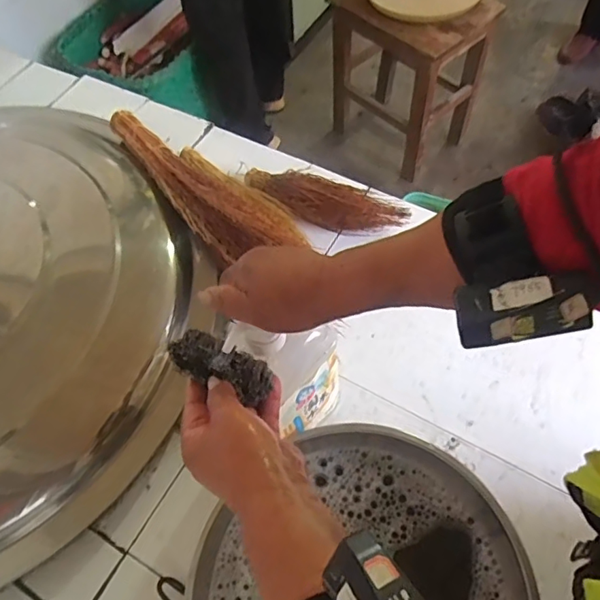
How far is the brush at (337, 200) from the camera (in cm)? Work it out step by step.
Edges: (244, 175), (403, 224)
True size across the view ≈ 24.2 cm
Size in pixels = √((403 − 244)² + (224 − 175)²) = 166 px
Focal length ≈ 530 px
Depth = focal length × true size / size in pixels = 530 × 24.2 / 166 = 77.3 cm
